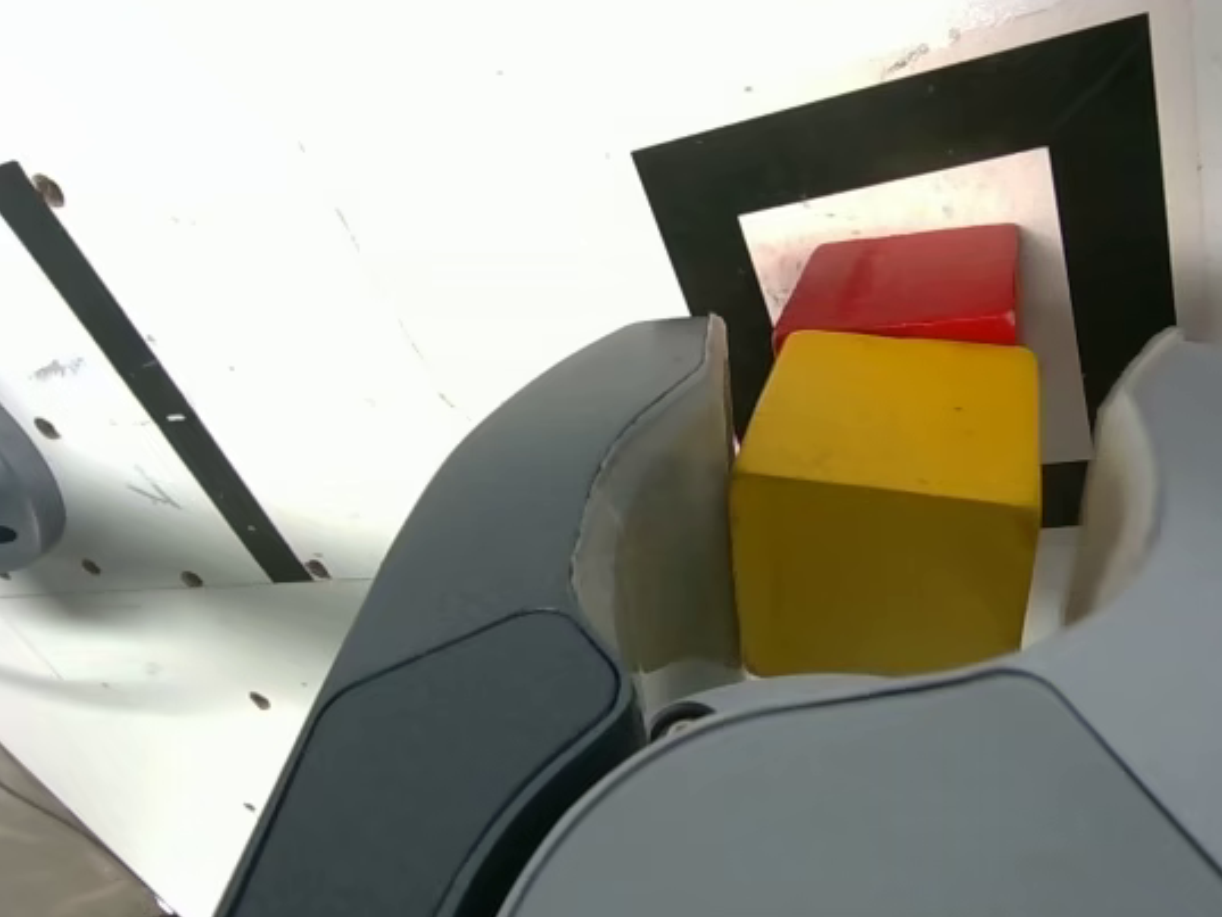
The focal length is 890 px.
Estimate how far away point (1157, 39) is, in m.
0.15
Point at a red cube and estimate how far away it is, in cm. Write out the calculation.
Pixel: (909, 281)
Opposite edges: (793, 292), (1018, 283)
Size in pixels = √((1018 − 793)² + (292 − 283)²) = 225 px
Physical size ≈ 4.0 cm
Depth = focal length × physical size ÷ size in pixels = 890 × 4.0 ÷ 225 = 15.8 cm
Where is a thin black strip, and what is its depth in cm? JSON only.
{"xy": [135, 376], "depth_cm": 26.8}
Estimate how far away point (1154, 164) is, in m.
0.16
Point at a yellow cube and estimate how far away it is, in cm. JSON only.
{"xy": [884, 508], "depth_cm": 11.4}
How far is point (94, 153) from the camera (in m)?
0.23
